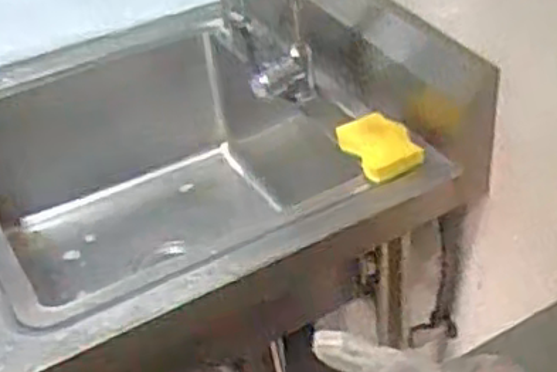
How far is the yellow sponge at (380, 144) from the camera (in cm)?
103.5
